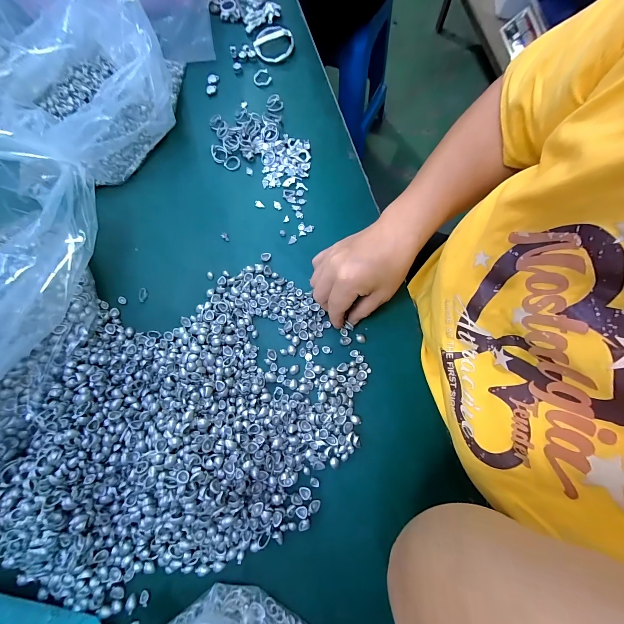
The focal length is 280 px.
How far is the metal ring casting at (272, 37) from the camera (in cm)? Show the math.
Edge pixels: (252, 45), (294, 45)
True span ~ 6.3 cm
Apparent span = 294 - 252 = 42 px
Depth = focal length * true span / apparent span = 280 * 6.3 / 42 = 42.0 cm
